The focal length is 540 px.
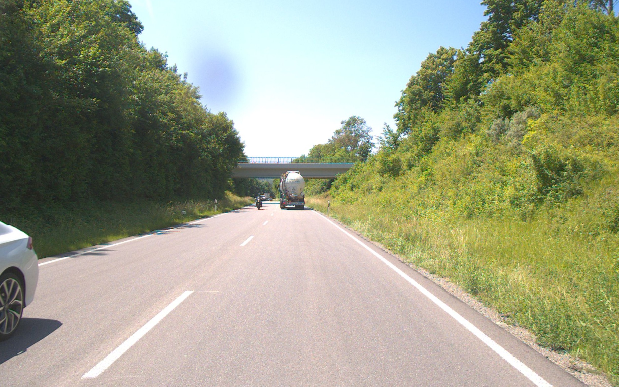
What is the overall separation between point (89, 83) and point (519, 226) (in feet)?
65.9

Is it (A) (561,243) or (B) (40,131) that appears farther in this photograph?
(B) (40,131)

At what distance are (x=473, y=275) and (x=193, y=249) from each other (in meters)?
8.52

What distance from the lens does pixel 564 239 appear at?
14.8 m

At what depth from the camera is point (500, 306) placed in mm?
7805

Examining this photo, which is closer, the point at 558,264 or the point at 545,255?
the point at 558,264

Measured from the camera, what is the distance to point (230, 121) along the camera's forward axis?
74923 mm

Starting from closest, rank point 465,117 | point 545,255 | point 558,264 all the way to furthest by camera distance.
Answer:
1. point 558,264
2. point 545,255
3. point 465,117

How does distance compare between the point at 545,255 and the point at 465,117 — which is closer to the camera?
the point at 545,255

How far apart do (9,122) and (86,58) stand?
5.70 meters

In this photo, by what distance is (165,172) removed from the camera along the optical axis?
44.1m

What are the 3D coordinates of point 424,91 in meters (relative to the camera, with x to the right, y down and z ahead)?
(14.85, -12.51, 69.54)

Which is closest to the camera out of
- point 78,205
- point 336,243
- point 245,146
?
point 336,243

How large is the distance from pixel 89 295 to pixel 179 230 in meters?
15.1

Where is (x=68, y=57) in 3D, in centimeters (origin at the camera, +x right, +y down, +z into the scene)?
(-973, -524, 2190)

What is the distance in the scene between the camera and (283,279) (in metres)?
9.81

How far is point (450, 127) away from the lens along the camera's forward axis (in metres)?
49.7

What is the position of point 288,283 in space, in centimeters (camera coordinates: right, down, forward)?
(-36, 149, 937)

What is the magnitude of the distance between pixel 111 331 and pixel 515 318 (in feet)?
16.3

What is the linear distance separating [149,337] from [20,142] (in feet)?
55.2

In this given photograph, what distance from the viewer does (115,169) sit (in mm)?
31224

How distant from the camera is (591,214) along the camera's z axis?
1443 centimetres

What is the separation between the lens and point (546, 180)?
59.9 ft
